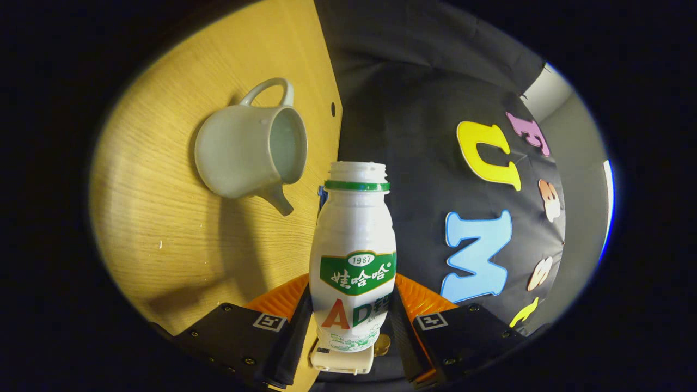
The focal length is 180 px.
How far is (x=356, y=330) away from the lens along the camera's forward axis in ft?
0.286

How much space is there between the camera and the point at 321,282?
0.300ft

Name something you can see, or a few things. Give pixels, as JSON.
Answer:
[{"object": "water bottle", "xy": [354, 245]}, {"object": "teapot", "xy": [250, 152]}]

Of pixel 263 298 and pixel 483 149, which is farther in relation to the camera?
pixel 483 149

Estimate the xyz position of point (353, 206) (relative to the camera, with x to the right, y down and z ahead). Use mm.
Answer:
(2, 4, 91)

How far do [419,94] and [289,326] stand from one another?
2.406 feet

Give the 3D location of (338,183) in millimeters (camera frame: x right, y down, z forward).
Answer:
(-6, -10, 92)

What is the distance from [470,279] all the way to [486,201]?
27.2cm

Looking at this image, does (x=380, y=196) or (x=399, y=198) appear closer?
(x=380, y=196)

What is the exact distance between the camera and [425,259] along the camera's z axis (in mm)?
420

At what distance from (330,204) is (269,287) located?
9.18 inches

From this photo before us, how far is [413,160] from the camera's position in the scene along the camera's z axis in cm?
47.6

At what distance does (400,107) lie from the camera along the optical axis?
1.667 ft

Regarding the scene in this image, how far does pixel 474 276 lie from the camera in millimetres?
377

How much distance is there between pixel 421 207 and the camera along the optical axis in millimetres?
447

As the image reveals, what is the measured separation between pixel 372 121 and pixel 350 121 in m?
0.075

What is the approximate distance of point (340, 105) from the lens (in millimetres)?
534

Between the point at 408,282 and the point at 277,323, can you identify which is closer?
the point at 277,323
